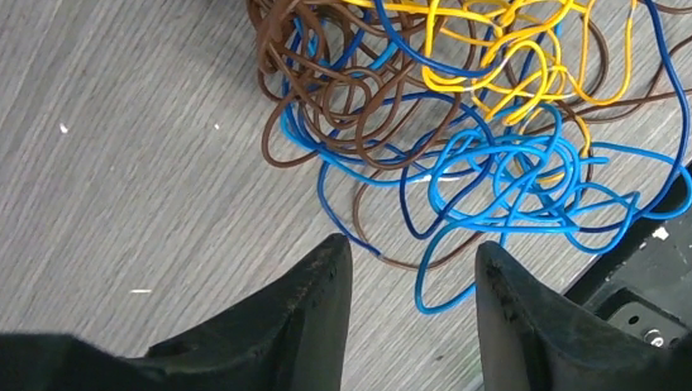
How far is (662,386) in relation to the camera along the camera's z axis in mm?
38

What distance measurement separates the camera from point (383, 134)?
0.197 meters

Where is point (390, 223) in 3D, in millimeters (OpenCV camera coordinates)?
(19, 11, 221)

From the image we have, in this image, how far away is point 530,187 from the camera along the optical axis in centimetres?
20.3

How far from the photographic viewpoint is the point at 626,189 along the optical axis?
231mm

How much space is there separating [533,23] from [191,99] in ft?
0.383

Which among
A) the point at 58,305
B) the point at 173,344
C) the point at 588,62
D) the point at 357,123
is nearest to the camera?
the point at 173,344

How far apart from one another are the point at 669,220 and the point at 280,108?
192 millimetres

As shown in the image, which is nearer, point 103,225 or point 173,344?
point 173,344

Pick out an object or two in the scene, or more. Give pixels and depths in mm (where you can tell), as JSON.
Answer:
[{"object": "grey wood-grain tabletop", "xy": [74, 127], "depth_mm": 183}, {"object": "cables", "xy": [453, 114]}]

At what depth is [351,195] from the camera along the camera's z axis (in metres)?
0.211

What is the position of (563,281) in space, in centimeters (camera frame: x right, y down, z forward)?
(10.6, 4.2, 25.6)

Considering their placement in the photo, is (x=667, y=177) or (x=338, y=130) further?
(x=667, y=177)

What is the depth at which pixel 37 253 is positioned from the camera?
0.206m

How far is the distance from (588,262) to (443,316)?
0.247 ft

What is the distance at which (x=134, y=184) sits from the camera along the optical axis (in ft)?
0.645

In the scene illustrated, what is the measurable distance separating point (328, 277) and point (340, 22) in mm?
85

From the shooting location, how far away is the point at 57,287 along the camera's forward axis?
21.5 cm
